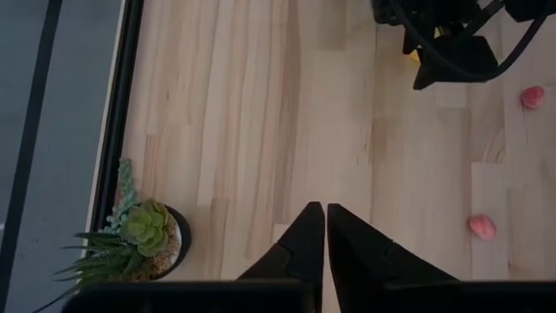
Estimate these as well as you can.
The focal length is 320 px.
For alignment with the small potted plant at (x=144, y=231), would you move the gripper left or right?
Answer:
left
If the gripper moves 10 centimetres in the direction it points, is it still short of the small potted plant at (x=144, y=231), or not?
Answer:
yes
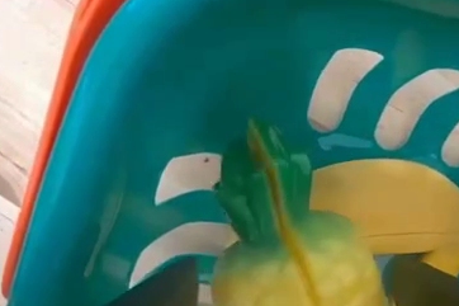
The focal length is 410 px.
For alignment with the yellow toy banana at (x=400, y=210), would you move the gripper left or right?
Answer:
right
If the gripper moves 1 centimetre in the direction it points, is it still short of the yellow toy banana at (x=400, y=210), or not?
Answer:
yes
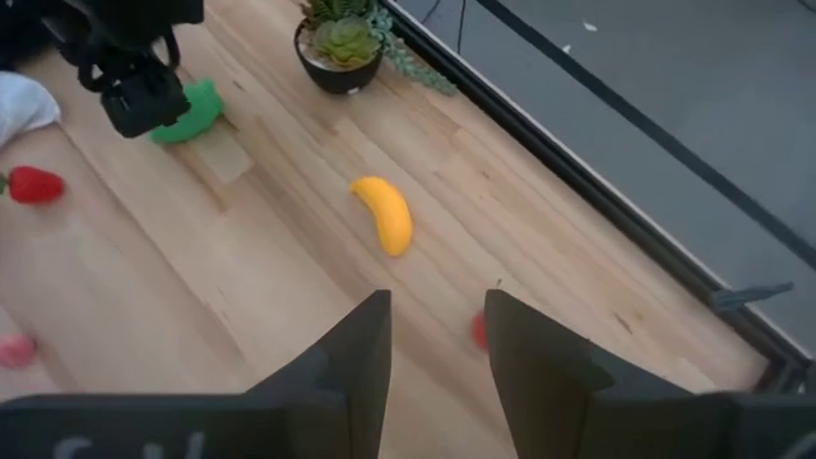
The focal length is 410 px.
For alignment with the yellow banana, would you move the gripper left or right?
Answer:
left
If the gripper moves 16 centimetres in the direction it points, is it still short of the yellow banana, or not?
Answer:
yes
